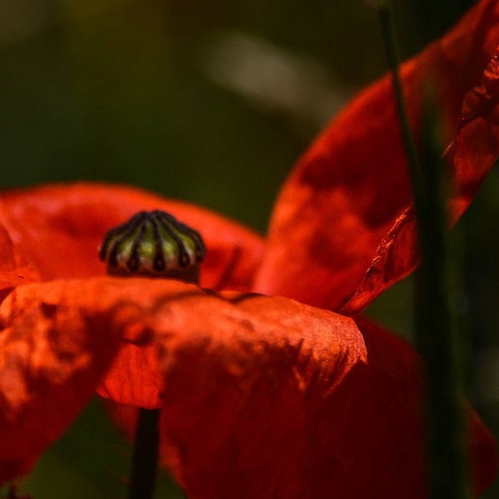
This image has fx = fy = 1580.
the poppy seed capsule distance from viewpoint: 6.2 inches
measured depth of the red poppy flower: 4.9 inches
